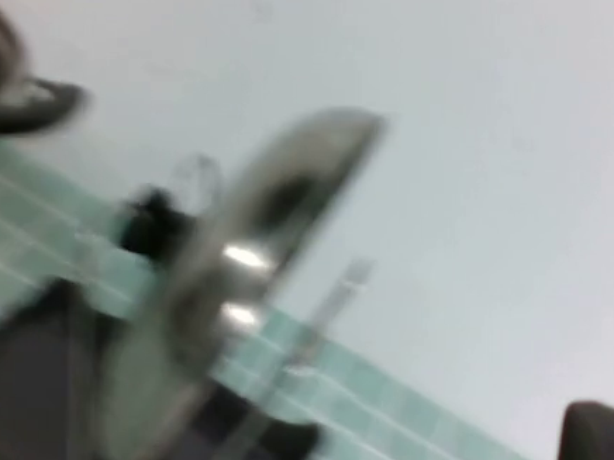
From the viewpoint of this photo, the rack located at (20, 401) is 46 centimetres away.
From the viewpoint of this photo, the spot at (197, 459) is 49 centimetres away.
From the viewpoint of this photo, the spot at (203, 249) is 33 centimetres away.
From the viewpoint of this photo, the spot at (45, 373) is 48 centimetres away.
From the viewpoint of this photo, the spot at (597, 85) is 52 centimetres away.
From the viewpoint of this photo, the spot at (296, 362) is 60 centimetres away.
